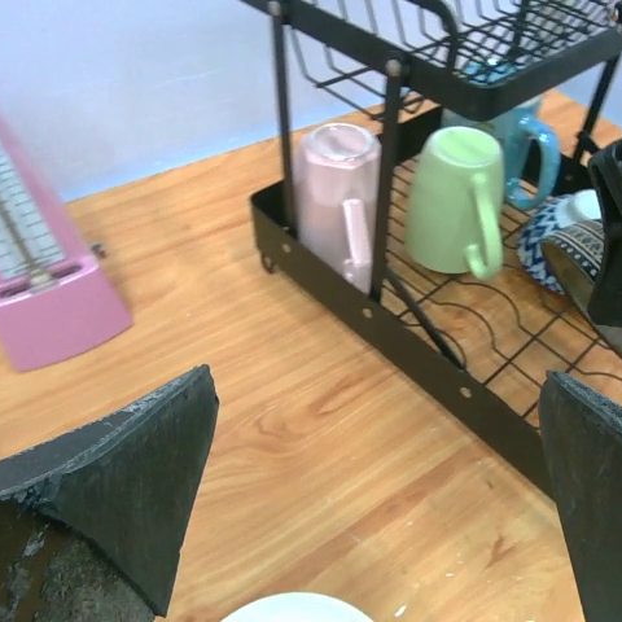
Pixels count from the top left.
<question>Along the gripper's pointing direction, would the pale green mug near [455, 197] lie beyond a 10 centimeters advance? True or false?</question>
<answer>true</answer>
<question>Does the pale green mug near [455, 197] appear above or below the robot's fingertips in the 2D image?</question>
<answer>above</answer>
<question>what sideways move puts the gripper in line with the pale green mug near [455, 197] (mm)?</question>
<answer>57 millimeters right</answer>
